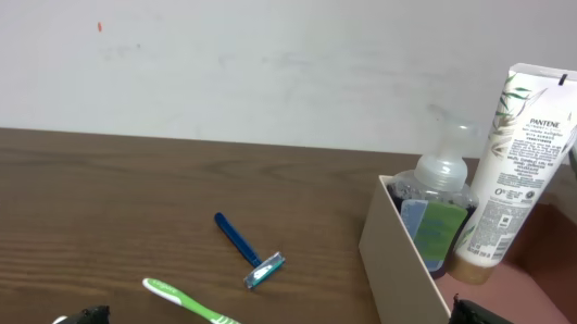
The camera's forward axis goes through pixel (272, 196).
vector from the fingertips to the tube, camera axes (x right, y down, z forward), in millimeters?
(221, -112, 182)
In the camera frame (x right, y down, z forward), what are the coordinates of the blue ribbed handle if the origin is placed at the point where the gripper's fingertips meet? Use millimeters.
(-40, 10, 281)
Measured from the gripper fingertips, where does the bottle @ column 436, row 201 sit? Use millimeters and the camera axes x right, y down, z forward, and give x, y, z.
(142, -30, 210)
